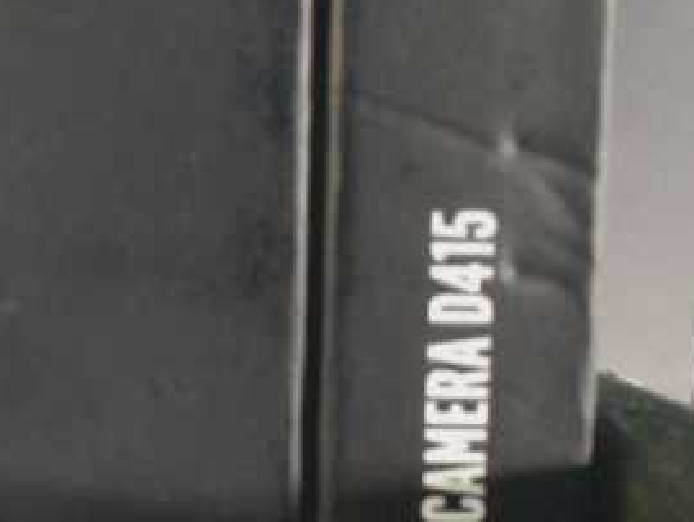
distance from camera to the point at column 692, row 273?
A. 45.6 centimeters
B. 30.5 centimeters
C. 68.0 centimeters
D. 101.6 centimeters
B

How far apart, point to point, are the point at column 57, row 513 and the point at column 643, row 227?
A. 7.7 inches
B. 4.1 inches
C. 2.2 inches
A

